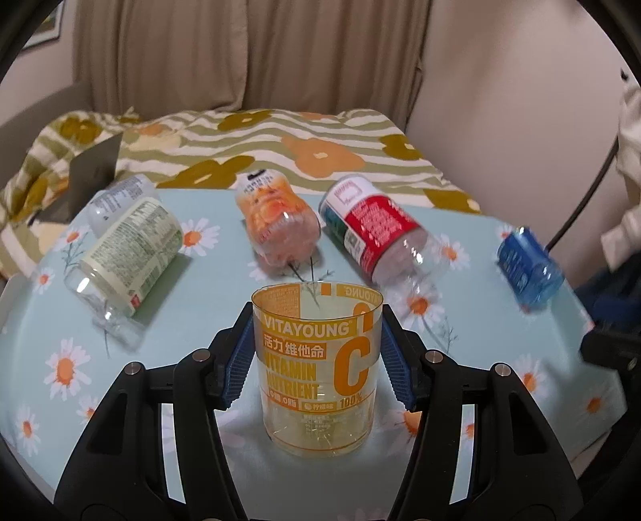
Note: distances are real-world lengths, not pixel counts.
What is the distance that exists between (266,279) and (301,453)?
14.7cm

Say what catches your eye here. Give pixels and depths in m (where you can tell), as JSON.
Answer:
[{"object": "daisy-print tablecloth", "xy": [549, 360]}, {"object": "yellow cup", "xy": [317, 368], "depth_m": 0.079}]

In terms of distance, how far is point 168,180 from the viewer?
0.634m

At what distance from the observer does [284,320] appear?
0.080 meters

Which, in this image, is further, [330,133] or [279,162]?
[330,133]

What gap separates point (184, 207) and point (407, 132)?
1419mm

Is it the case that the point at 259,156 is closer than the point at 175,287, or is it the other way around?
the point at 175,287

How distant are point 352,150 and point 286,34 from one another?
84.1 cm

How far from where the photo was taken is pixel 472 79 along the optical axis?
0.709 meters

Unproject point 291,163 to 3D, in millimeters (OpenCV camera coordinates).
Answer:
(-82, -246, 714)

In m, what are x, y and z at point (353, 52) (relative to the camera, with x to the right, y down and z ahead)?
(0.207, -1.117, 1.101)

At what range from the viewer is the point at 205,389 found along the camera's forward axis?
61 mm

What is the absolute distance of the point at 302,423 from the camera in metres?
0.081

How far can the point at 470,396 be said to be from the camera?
0.060m

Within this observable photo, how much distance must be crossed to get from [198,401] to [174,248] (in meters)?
0.165

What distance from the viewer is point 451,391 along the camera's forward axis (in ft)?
0.184

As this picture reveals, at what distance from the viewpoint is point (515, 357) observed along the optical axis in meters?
0.167
